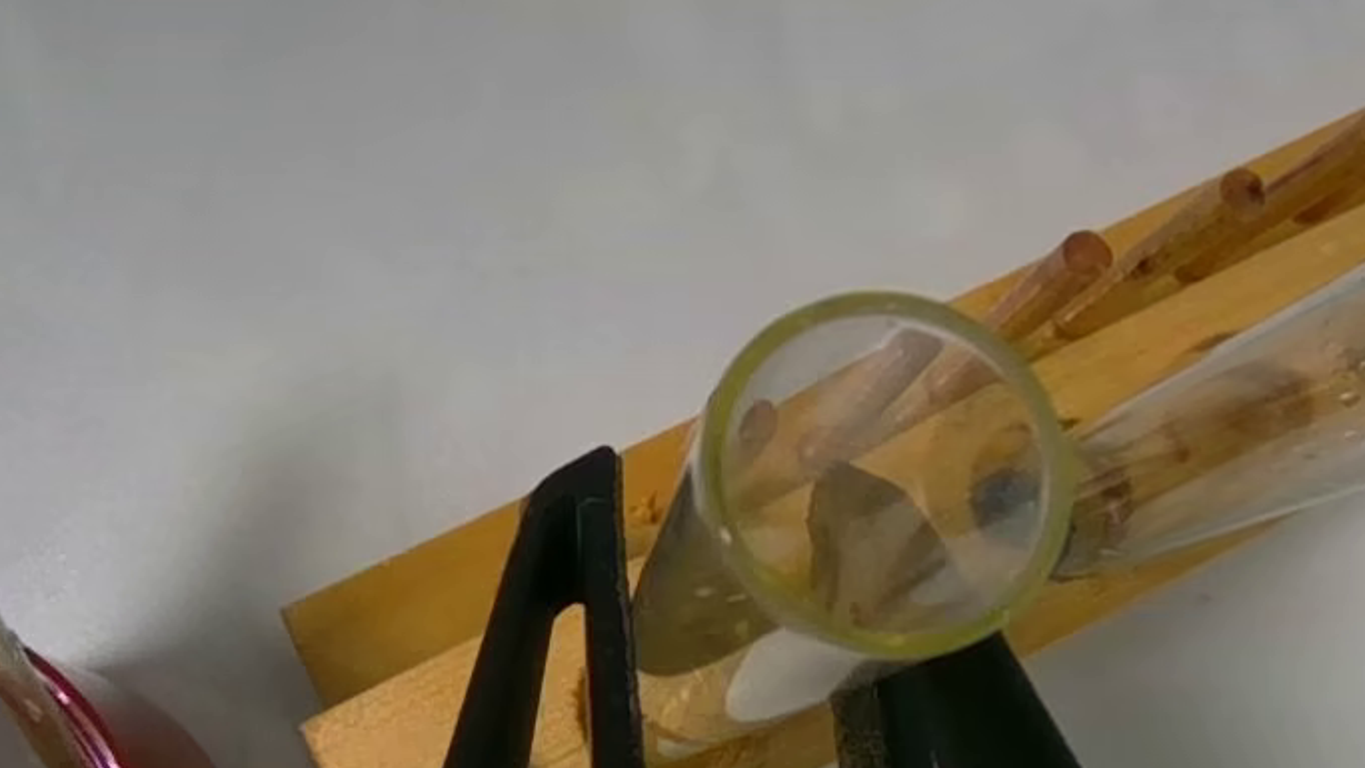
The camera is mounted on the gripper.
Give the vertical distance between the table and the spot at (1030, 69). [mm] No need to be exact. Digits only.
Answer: 0
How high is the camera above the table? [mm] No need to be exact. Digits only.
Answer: 246
